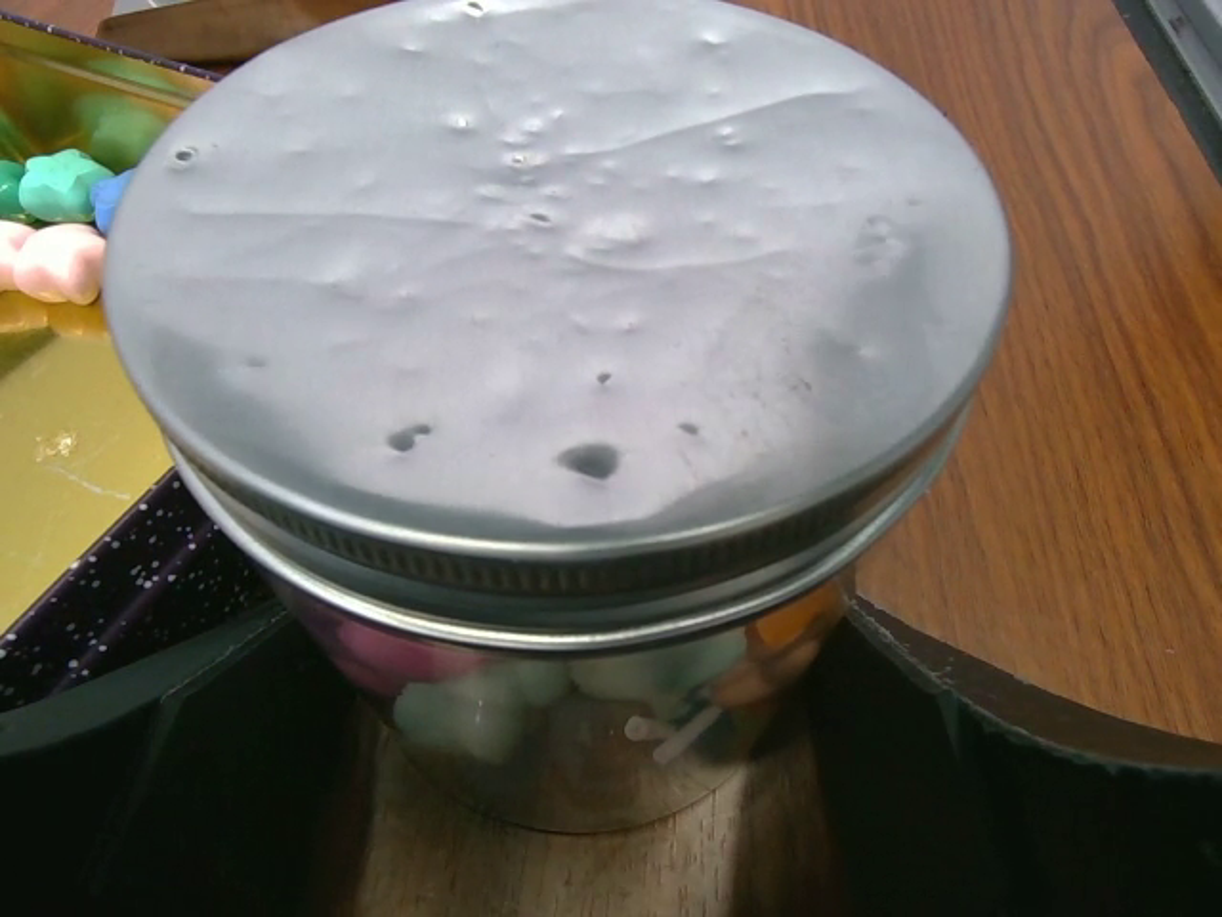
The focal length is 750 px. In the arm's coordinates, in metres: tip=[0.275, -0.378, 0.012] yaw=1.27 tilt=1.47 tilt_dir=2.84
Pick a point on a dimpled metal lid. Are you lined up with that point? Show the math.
Dimpled metal lid: pixel (516, 281)
Spot straight below the gripper: (582, 587)
Offset right in the image ≈ 0.000 m
Offset up in the image ≈ -0.018 m, ignoring height (the point only appears above the landing spot because of the viewpoint)
Image right, in the arm's axes = (cos(yaw), sin(yaw)) = (cos(1.27), sin(1.27)) = (0.296, 0.955)
Image up, in the arm's axes = (-sin(yaw), cos(yaw)) = (-0.955, 0.296)
Move = offset right * image right + offset up * image up = 0.000 * (0.296, 0.955) + (-0.018) * (-0.955, 0.296) = (0.017, -0.005) m
Goal = tip + move = (0.275, -0.378) + (0.017, -0.005) = (0.292, -0.383) m
Distance to move = sqrt(0.017^2 + (-0.005)^2) = 0.018 m
Lined up (within 0.02 m)? 0.018 < 0.02, so yes
